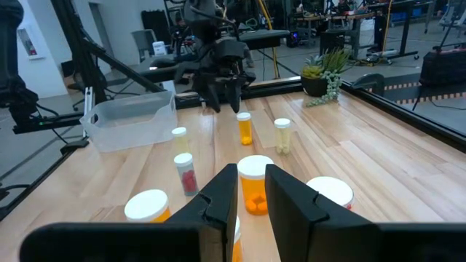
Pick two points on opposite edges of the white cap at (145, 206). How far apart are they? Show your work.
Actual size ≈ 4.4 cm
Edge pixels: (125, 214), (167, 198)
Size in pixels = sqrt((167 - 125)^2 + (214 - 198)^2) = 45 px
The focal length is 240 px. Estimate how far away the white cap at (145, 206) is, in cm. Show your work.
Distance = focal length * actual size / size in pixels = 240 * 4.4 / 45 = 23.5 cm
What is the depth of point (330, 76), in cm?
64.9
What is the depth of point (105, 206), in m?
0.35
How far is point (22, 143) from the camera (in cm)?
263.9
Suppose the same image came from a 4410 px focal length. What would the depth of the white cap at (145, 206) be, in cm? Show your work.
Distance = focal length * actual size / size in pixels = 4410 * 4.4 / 45 = 431.2 cm
